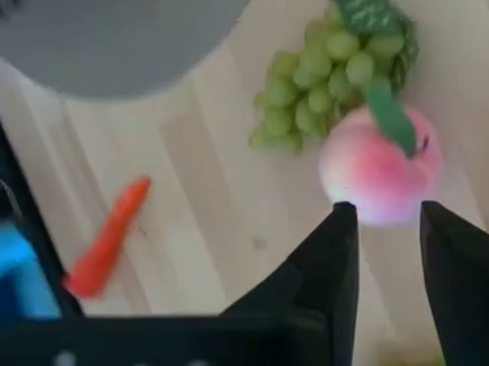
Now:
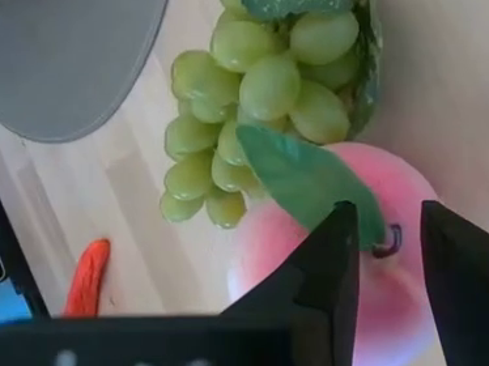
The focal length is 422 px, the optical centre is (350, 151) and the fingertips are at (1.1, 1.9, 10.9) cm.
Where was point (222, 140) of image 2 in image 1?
[313, 98]
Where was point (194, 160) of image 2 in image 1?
[280, 111]
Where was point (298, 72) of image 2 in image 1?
[372, 61]
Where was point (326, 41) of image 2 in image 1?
[389, 46]
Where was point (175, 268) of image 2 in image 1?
[218, 198]
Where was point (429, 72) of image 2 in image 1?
[434, 70]
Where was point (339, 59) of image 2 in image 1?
[393, 57]
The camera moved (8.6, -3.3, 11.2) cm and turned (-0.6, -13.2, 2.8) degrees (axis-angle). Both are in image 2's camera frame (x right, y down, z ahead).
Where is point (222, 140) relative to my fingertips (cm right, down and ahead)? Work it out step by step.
Same point in image 1: (313, 98)
Lens distortion: small
With the camera's turn undone = (313, 98) rotated by (0.6, 13.2, -2.8) degrees = (408, 93)
Parallax in x = 408 - 222 = 186 px
Pixels from centre = 408 - 350 = 58 px
Depth = (focal length * move right - pixels from centre * move ahead) / parallax = (422 * 8.6 - 58 * 11.2) / 186 = (3629.2 - 649.6) / 186 = 2979.6 / 186 = 16.0 cm
Right of the camera = (x - centre x) * depth / focal length = (222 - 350) * 16.0 / 422 = -4.9 cm
Down from the camera = (y - centre y) * depth / focal length = (140 - 151) * 16.0 / 422 = -0.4 cm
From the fingertips = (right, down, depth) - fingertips = (-4.9, -0.4, 16.0) - (1.1, 1.9, 10.9) = (-6.0, -2.3, 5.1) cm
Would closing now pinch that exact spot? no
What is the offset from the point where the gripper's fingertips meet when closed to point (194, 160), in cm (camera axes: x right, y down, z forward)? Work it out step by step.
Same point in image 1: (280, 111)
Lens distortion: small
With the camera's turn undone = (280, 111) rotated by (0.6, 13.2, -2.8) degrees = (376, 108)
Parallax in x = 376 - 194 = 182 px
Pixels from centre = 376 - 350 = 26 px
Depth = (focal length * move right - pixels from centre * move ahead) / parallax = (422 * 8.6 - 26 * 11.2) / 182 = (3629.2 - 291.2) / 182 = 3338 / 182 = 18.3 cm
Right of the camera = (x - centre x) * depth / focal length = (194 - 350) * 18.3 / 422 = -6.8 cm
Down from the camera = (y - centre y) * depth / focal length = (160 - 151) * 18.3 / 422 = 0.4 cm
From the fingertips = (right, down, depth) - fingertips = (-6.8, 0.4, 18.3) - (1.1, 1.9, 10.9) = (-7.9, -1.5, 7.4) cm
Would closing now pinch that exact spot? no
